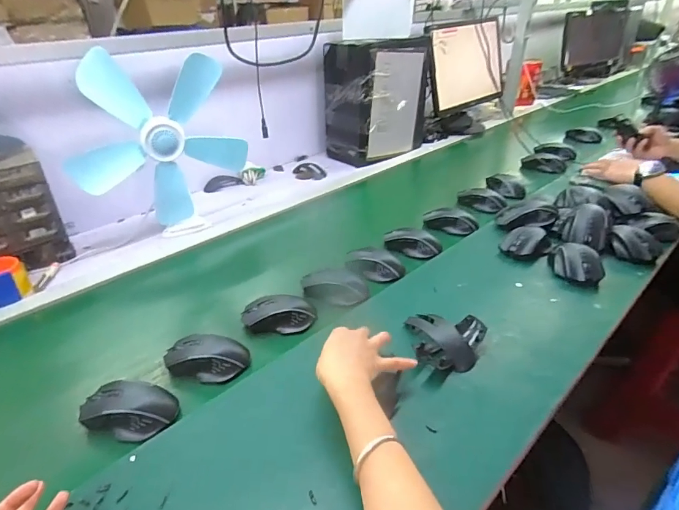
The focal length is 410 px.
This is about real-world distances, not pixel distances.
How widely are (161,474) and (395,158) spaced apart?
45.96 inches

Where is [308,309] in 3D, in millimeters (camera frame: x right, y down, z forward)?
(-52, 87, 659)

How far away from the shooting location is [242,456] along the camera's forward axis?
0.469 m

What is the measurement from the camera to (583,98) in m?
2.207

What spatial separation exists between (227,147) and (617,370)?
4.441 feet

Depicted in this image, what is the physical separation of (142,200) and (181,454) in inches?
28.36

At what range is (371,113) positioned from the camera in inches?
48.72

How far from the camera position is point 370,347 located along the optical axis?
512mm

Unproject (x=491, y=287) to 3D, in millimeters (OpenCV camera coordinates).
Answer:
(264, 56, 740)

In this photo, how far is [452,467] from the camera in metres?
0.452

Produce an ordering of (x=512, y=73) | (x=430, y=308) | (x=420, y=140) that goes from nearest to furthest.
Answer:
(x=430, y=308), (x=420, y=140), (x=512, y=73)

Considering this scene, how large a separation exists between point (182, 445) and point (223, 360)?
121 millimetres

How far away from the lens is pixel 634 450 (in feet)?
4.311

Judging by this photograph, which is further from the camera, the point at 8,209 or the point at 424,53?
the point at 424,53

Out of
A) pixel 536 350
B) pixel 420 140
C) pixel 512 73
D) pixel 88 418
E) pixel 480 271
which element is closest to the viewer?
pixel 88 418

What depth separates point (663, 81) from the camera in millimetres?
1638

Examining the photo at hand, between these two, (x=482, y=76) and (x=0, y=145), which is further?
(x=482, y=76)

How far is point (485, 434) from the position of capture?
0.474 metres

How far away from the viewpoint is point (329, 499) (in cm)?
41.9

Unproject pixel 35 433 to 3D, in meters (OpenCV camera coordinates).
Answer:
(-0.375, 0.220, 0.482)

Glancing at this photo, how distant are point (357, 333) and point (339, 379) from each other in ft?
0.247

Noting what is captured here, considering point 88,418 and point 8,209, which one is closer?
point 88,418

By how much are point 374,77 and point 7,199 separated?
3.119ft
